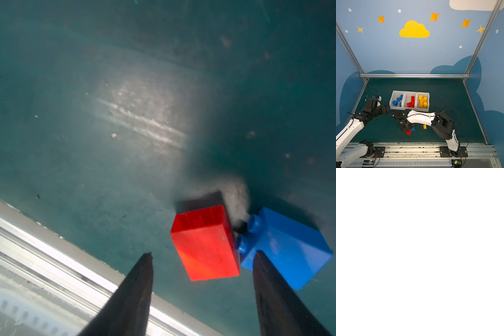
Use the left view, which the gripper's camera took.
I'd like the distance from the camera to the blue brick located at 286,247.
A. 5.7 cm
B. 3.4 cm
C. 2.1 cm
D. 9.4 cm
D

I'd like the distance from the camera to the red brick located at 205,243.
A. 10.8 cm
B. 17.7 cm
A

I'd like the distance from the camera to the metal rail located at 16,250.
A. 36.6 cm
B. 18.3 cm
B

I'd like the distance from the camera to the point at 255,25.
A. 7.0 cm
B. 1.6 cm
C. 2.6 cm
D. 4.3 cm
A

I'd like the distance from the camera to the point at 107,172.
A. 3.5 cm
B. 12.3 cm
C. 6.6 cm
B

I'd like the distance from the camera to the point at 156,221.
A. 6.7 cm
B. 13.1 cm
B

